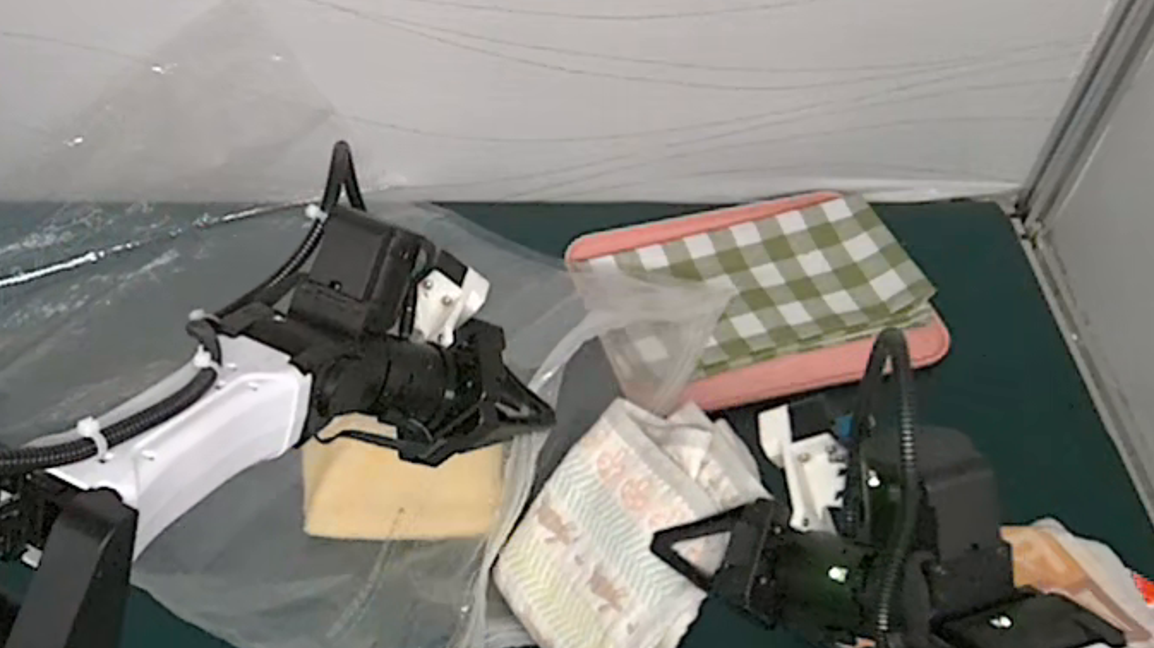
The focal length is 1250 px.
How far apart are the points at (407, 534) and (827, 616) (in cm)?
29.9
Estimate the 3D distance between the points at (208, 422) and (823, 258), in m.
0.76
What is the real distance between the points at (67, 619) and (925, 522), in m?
0.44
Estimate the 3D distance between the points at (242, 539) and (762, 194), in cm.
62.7
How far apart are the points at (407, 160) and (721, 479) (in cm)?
50.7
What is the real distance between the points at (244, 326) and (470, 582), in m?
0.27
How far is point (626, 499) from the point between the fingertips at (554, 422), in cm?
7.4
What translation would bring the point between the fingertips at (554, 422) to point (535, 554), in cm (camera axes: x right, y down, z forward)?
-1.2, 9.8, 1.7
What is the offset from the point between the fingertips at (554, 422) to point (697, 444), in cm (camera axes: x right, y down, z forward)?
9.3, 1.2, -3.7
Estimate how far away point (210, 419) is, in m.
0.63
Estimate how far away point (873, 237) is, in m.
1.19
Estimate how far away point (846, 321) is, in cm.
114.5
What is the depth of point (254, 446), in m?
0.67
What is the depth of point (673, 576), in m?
0.82
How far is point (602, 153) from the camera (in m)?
1.24
